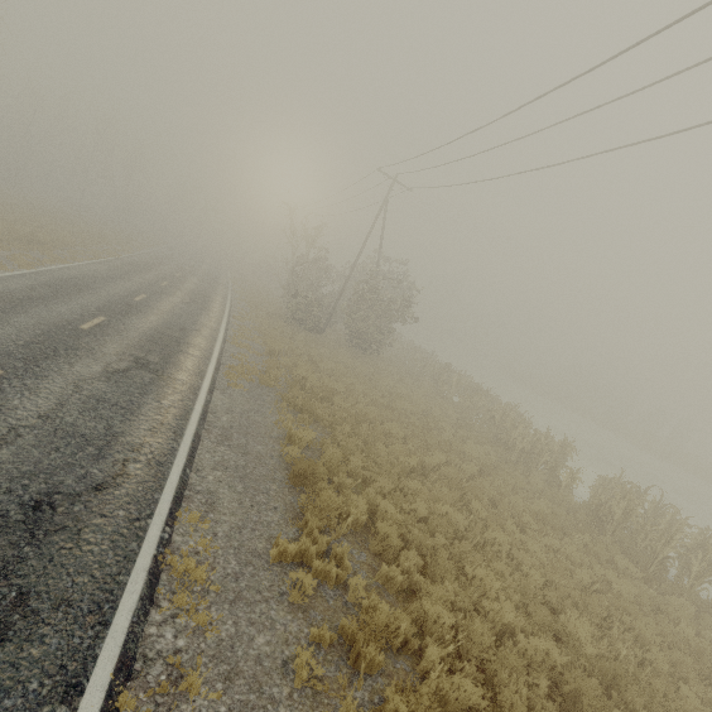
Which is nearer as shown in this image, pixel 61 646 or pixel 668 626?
pixel 61 646

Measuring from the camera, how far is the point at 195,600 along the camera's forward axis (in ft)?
16.3

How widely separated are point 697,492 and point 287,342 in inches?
1279

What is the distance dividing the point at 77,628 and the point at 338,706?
289 centimetres

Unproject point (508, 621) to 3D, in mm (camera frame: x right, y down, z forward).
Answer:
(2553, 4472, 6606)

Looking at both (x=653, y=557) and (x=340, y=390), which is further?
(x=340, y=390)

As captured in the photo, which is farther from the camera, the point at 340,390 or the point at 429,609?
the point at 340,390

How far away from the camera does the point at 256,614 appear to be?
5129 mm

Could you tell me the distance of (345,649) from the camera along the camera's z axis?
513 cm

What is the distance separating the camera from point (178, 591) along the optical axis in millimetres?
4795

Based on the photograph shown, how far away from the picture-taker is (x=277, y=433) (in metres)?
10.6

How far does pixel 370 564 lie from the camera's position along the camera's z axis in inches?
276

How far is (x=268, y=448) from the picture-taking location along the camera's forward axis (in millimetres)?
9607

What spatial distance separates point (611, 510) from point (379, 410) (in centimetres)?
850

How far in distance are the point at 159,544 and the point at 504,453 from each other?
13990mm

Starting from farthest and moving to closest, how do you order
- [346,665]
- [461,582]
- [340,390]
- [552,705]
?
[340,390], [461,582], [552,705], [346,665]

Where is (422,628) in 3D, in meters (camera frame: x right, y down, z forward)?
(1.05, 4.32, 6.24)

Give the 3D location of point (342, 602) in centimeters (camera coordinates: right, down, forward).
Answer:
(-20, 367, 587)

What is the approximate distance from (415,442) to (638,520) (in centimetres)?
692

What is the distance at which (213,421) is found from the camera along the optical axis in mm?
9813

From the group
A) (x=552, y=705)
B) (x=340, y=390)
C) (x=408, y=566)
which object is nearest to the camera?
(x=552, y=705)
